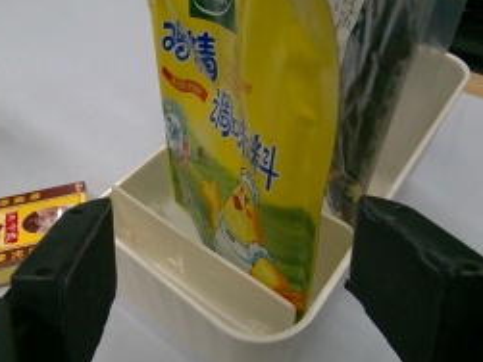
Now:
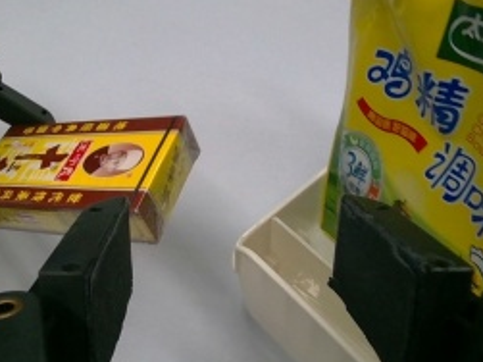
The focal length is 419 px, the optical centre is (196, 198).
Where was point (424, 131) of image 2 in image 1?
[204, 84]
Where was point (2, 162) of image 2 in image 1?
moved
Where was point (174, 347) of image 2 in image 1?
hidden
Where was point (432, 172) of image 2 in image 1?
[213, 116]
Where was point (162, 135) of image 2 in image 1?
moved
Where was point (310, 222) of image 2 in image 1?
[164, 196]
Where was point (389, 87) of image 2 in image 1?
[178, 52]
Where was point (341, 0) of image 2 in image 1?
hidden
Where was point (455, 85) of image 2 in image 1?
[206, 37]
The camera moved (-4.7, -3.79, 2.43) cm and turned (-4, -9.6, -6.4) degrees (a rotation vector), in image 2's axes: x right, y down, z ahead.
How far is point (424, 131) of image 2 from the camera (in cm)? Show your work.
In image 1: (204, 84)
Lens distortion: small
Corrected for the turn = (204, 84) rotated by (4, 9.6, 6.4) degrees = (291, 55)
Disparity in x = 291 - 424 = -133 px
Pixels from centre = 291 - 196 = 95 px
Depth = (focal length * move right - pixels from centre * move ahead) / disparity = (419 * (-4.7) - 95 * 2.43) / (-133) = (-1969.3 - 230.85) / (-133) = -2200.15 / (-133) = 16.5 cm
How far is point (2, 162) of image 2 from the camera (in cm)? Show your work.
In image 1: it moved, so can't triangulate
Estimated depth ~ 22.5 cm
